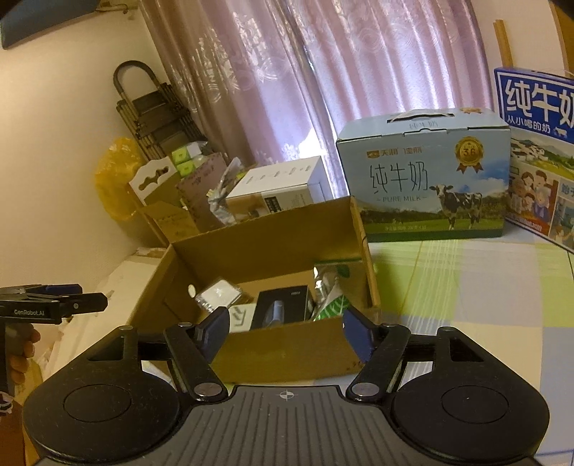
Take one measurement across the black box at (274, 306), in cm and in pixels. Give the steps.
Actual size: about 8.5 cm
Edges: (254, 310), (313, 301)
Size in the image = sqrt((313 - 254)^2 + (310 - 301)^2) = 60 px
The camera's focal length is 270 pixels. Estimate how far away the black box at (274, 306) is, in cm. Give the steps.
Distance from the camera = focal length * actual size / size in the image = 270 * 8.5 / 60 = 38.2 cm
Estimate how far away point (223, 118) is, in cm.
154.9
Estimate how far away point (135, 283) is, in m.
1.227
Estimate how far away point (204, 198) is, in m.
1.183
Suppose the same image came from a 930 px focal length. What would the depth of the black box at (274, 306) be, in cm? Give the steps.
Distance from the camera = focal length * actual size / size in the image = 930 * 8.5 / 60 = 131.8 cm
